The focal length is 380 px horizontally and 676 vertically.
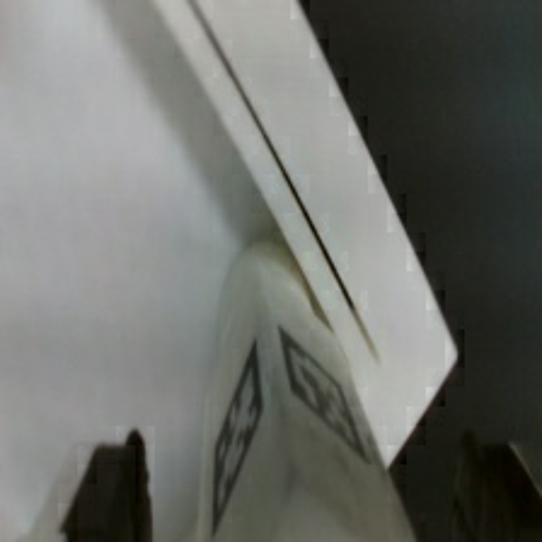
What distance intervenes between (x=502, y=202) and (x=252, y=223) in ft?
0.329

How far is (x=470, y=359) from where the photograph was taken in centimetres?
16.4

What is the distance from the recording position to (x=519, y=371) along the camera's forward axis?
0.168 metres

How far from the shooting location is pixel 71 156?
0.129 m

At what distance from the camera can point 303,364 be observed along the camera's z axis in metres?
0.090

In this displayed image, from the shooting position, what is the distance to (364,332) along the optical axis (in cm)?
12.4

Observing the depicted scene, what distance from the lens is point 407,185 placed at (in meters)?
0.148

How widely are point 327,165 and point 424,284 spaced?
0.040 metres

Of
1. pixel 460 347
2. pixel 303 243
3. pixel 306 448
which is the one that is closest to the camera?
pixel 306 448

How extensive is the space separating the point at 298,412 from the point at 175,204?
3.18 inches

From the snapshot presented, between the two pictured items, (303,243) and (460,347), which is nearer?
(303,243)

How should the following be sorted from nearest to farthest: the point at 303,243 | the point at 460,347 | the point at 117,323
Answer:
the point at 303,243 → the point at 117,323 → the point at 460,347

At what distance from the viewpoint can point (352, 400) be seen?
0.099 metres

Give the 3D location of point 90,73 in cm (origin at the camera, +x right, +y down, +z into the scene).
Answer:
(-6.0, -3.6, 12.6)

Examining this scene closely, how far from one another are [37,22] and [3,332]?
0.205ft

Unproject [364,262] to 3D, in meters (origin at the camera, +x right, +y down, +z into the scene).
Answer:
(0.028, -0.001, 0.120)

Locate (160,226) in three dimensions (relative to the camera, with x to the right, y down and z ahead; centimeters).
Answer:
(-4.1, -0.8, 13.7)

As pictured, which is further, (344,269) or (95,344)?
(95,344)

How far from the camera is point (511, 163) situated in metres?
0.152

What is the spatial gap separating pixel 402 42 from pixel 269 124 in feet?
0.197

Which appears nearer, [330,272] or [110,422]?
[330,272]

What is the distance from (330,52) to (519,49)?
7.3 centimetres

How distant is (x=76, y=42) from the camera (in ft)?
0.407
